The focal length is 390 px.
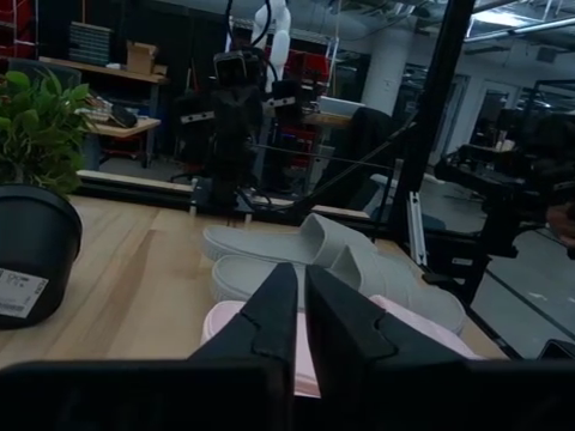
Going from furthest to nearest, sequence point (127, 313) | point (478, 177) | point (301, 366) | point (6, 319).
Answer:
point (478, 177) > point (127, 313) > point (6, 319) > point (301, 366)

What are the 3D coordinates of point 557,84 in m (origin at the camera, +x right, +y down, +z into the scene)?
(3.503, -1.705, 5.216)

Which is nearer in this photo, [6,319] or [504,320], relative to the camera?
[6,319]

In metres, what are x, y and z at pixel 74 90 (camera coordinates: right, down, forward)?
(-0.325, -0.191, 0.571)

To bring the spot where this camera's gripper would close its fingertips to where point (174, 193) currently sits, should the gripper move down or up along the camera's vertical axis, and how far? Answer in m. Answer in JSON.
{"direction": "up", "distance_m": 0.065}

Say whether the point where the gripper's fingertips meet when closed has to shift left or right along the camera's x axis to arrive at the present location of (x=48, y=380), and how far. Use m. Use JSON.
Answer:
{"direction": "left", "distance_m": 0.025}

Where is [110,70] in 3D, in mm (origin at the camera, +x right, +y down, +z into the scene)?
(-1990, -1638, 4237)

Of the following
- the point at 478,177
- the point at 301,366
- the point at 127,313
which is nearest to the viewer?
the point at 301,366

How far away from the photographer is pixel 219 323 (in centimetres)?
29.6

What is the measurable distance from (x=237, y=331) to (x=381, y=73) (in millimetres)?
5578

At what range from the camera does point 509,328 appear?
2452mm

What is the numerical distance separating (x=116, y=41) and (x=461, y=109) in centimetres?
452.8

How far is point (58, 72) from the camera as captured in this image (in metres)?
2.484

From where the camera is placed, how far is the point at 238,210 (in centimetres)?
75.5

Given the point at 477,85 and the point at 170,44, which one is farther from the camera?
the point at 477,85

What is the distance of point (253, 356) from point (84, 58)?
17.702 ft

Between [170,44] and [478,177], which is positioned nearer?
[478,177]

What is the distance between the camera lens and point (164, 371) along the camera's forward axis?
0.114ft

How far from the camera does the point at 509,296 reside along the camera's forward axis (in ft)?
9.583

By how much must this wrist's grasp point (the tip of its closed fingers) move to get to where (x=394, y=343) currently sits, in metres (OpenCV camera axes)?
(0.014, 0.001, -0.045)

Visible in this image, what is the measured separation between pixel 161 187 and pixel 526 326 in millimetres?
2606

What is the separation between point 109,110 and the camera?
2031 mm

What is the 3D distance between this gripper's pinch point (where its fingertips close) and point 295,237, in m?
0.393

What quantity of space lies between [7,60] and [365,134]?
4.108 m

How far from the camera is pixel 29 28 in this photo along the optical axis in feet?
13.514

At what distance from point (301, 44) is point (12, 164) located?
4.711 m

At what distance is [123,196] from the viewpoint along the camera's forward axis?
0.733m
